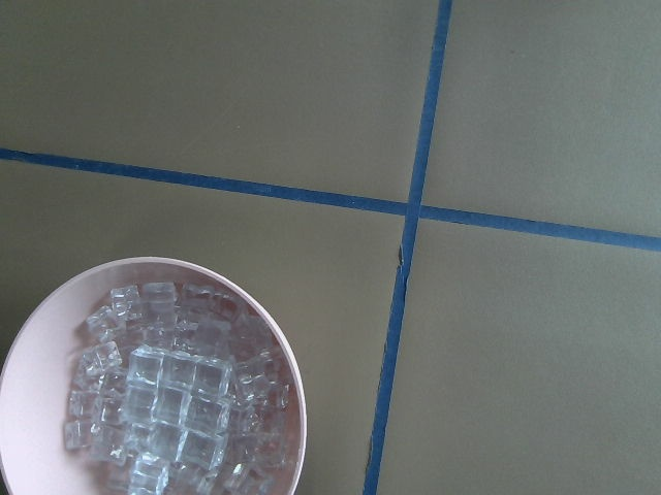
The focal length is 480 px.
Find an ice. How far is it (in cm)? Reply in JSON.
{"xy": [76, 430], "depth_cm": 34.5}
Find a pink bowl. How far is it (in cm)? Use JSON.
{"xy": [35, 381], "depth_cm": 32.8}
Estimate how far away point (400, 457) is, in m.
0.368
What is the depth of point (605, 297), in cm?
35.8
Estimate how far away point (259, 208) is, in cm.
39.2
